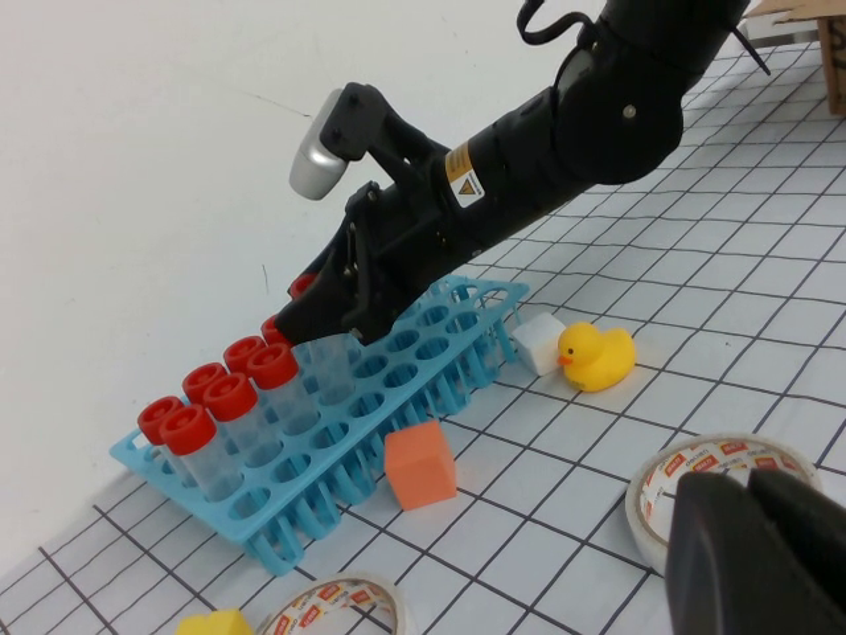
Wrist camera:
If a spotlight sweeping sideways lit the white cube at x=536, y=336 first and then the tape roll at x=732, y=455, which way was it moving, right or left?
right
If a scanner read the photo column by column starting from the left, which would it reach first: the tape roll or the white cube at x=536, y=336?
the white cube
